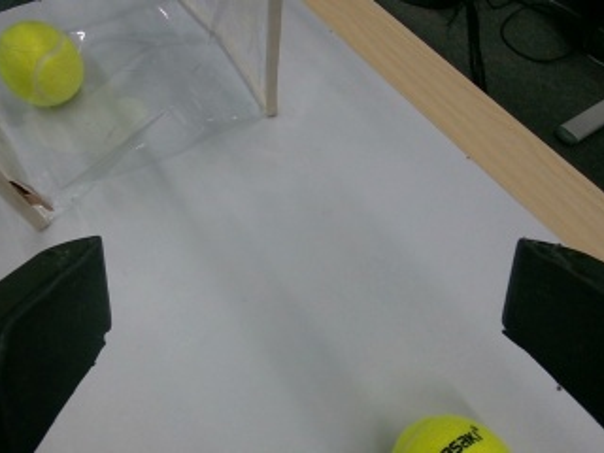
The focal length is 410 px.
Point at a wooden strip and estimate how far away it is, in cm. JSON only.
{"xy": [589, 221], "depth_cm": 35.9}
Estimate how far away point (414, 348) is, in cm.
28.5
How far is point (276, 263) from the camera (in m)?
0.310
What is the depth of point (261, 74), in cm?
39.2
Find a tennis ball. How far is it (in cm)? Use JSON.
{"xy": [36, 55], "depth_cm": 32.6}
